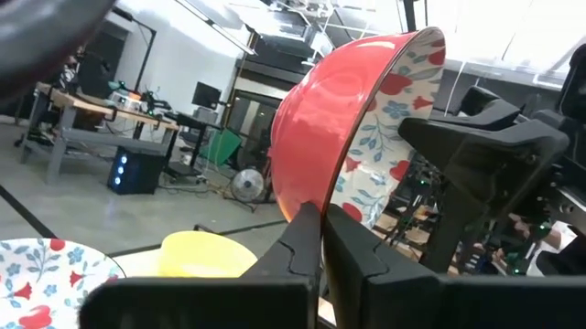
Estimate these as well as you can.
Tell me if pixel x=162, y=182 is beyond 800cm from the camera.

no

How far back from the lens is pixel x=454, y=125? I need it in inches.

The camera is 7.3in from pixel x=454, y=125.

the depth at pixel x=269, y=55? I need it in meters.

Depth: 5.498m.

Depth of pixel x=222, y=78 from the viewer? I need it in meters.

It's 5.448m away.

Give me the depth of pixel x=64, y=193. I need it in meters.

It's 2.717m away.

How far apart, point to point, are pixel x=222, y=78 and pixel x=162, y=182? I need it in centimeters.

Somewhere around 239.6cm.

